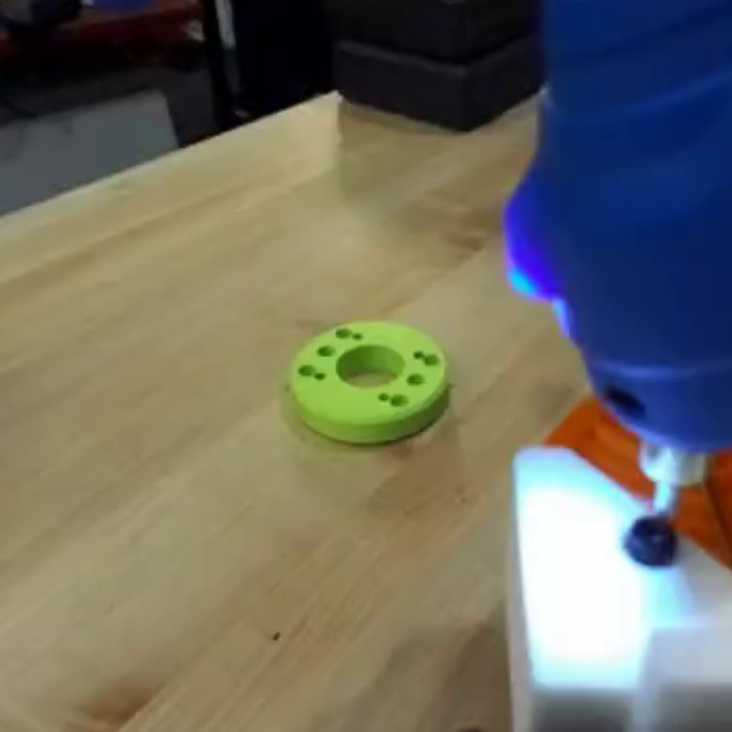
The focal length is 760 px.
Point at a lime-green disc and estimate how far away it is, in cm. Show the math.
Position in the image: (368, 380)
Endpoints: (288, 382), (447, 382)
Apparent size = 447 − 288 = 159 px
Physical size ≈ 8.6 cm
Distance = focal length × physical size ÷ apparent size = 760 × 8.6 ÷ 159 = 41.1 cm
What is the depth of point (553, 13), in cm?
10.1
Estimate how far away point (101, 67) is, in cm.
142.7
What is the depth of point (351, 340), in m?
0.440
